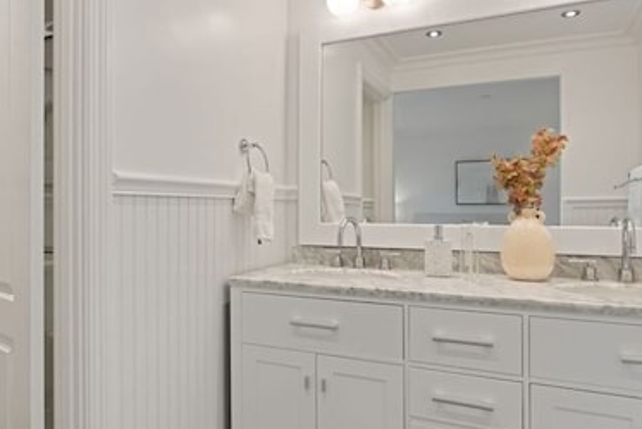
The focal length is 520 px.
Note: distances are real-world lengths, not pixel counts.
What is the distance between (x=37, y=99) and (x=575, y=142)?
75.8 inches

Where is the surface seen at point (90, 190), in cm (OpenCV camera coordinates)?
(-62, -6, 132)

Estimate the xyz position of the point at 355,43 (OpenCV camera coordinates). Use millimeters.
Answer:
(145, -788, 2445)

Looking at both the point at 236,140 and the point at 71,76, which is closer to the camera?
the point at 71,76

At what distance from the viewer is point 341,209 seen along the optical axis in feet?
8.07

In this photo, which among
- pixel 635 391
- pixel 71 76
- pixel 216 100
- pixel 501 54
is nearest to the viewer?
pixel 71 76

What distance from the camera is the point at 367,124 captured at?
8.00ft

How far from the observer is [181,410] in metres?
1.75

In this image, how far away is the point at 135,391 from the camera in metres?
1.52

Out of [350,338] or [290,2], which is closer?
[350,338]

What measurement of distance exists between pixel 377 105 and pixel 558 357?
129cm

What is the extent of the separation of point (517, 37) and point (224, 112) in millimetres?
1228

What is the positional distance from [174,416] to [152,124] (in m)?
0.96

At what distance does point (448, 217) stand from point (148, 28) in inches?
56.4

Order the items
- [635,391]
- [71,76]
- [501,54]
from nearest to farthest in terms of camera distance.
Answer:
[71,76], [635,391], [501,54]

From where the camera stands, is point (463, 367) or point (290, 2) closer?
point (463, 367)

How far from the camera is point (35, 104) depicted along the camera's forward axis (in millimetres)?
1333

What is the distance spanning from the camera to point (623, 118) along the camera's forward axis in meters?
2.12

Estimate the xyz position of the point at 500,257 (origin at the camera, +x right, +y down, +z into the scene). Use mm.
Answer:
(688, 167, 2207)

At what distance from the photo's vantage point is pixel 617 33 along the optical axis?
2125 mm

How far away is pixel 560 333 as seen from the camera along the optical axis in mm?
1606

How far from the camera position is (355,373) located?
180 cm

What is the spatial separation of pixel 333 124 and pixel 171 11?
40.1 inches
